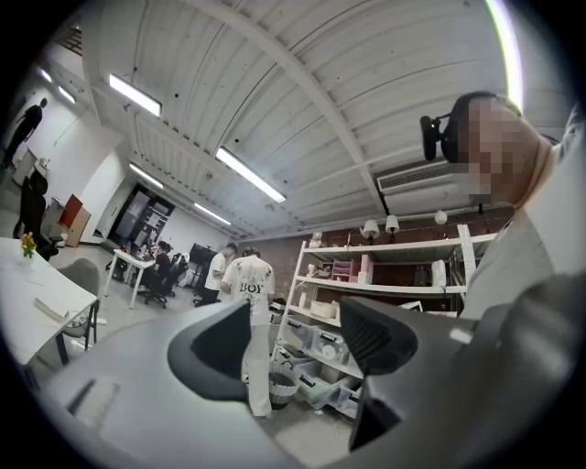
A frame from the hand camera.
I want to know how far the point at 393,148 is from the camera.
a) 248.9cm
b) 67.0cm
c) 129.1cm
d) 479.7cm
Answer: c
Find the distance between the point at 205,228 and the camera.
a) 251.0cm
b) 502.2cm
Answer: b
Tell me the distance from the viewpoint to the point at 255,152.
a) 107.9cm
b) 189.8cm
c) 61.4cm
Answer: b
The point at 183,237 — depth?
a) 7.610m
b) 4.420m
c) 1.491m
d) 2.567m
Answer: b
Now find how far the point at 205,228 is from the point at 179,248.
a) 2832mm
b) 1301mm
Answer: b
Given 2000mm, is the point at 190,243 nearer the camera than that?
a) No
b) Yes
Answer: a
